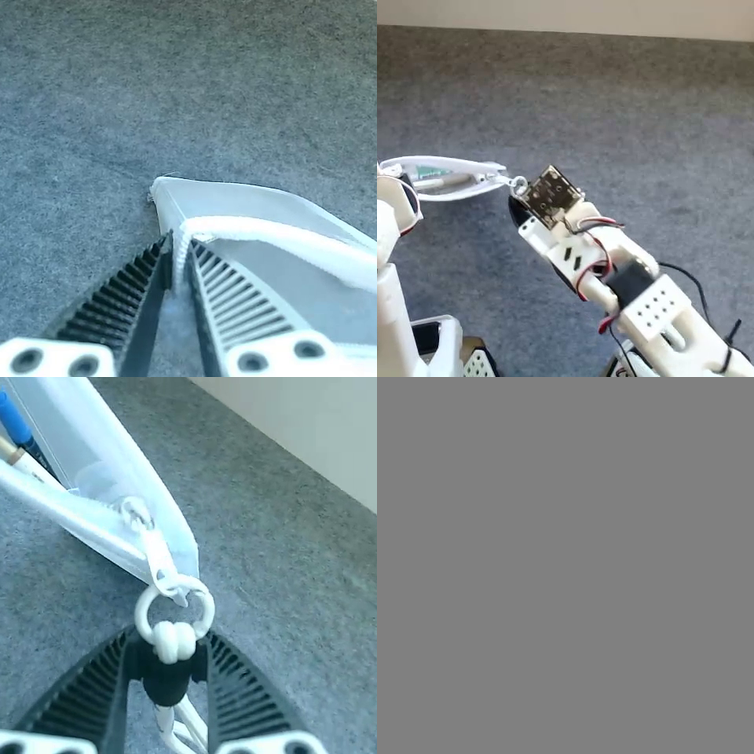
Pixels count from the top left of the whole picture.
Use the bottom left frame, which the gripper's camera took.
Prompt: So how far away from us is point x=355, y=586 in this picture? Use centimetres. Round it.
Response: 35 centimetres.

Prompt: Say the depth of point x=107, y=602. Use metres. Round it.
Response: Approximately 0.28 metres.

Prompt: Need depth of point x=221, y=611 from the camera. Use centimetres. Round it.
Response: I'd estimate 29 centimetres.

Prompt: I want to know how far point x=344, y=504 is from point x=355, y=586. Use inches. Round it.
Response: ~5 inches

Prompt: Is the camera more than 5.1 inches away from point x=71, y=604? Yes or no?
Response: yes

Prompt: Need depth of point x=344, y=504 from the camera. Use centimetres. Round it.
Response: It's about 43 centimetres away.

